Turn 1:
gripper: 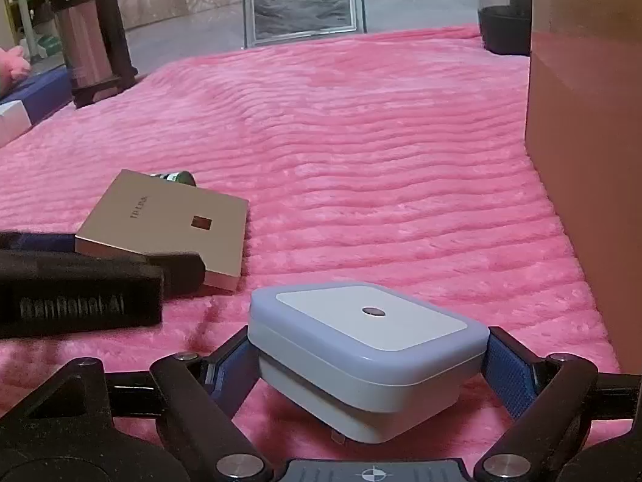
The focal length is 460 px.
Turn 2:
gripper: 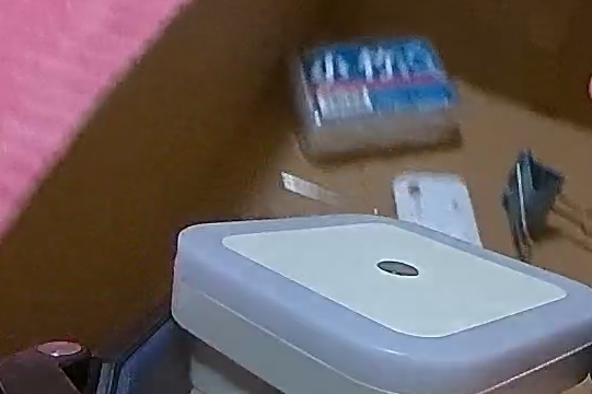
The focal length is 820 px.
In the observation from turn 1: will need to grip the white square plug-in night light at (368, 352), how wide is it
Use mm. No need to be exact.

About 60 millimeters.

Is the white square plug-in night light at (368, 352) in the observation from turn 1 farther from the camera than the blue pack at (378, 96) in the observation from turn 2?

No.

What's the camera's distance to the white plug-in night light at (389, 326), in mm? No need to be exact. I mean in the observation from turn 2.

About 108 millimeters.

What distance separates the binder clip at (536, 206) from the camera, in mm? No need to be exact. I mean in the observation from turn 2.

About 395 millimeters.

